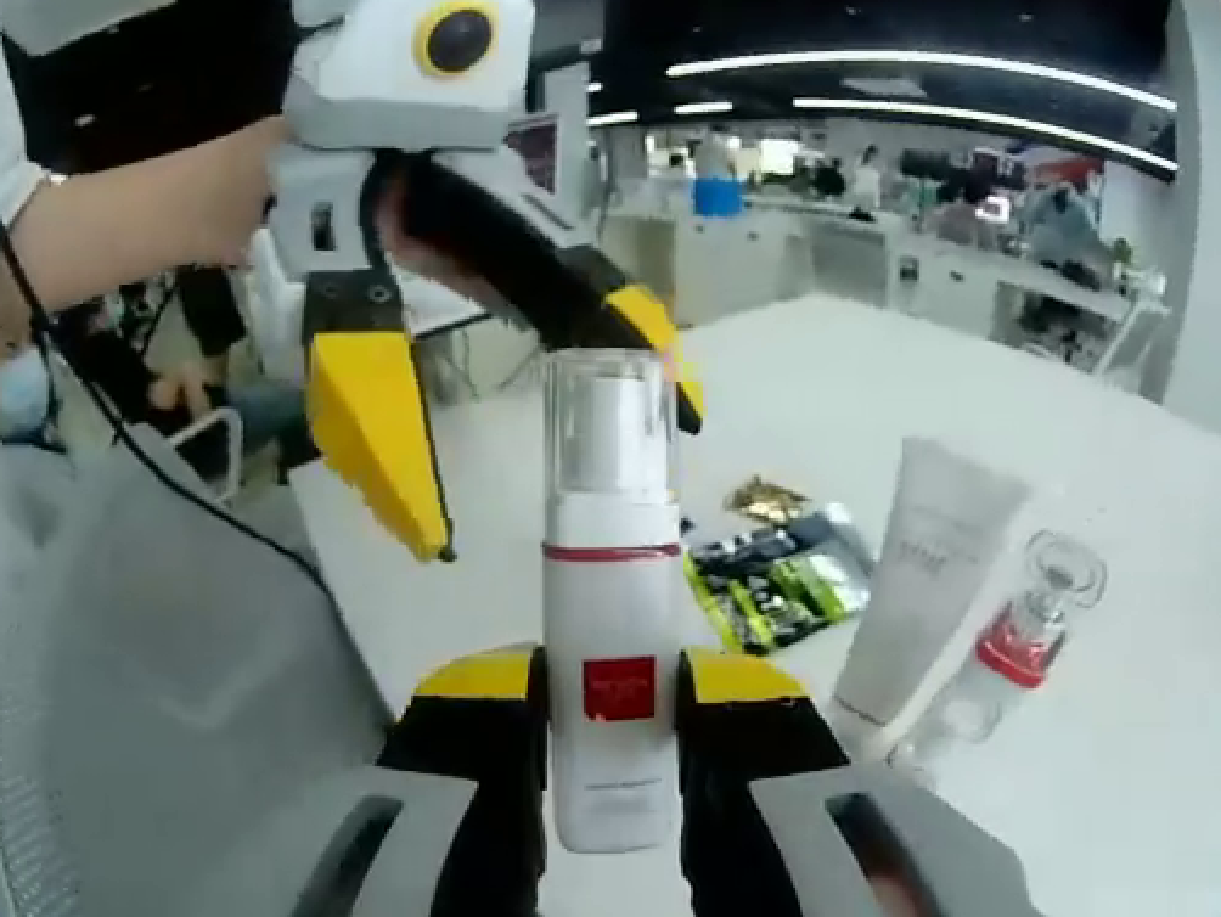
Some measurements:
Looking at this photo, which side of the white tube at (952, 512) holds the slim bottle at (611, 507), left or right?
left
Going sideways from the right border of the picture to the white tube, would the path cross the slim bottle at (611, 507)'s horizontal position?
no
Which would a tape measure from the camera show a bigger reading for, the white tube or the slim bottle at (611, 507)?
the white tube
